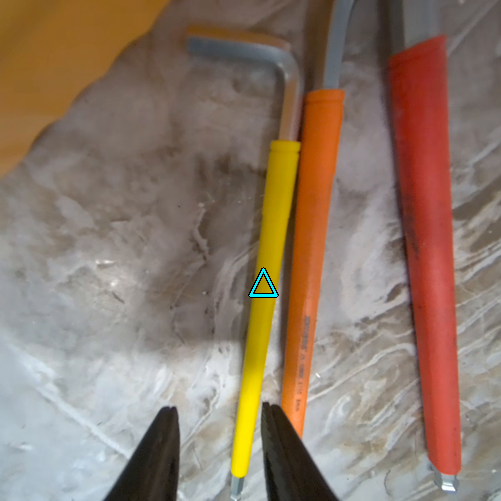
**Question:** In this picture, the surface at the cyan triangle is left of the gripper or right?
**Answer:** right

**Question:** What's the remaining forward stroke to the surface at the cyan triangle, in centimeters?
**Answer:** 2.5 cm

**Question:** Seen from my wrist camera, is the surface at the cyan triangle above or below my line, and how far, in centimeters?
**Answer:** up by 3.5 cm

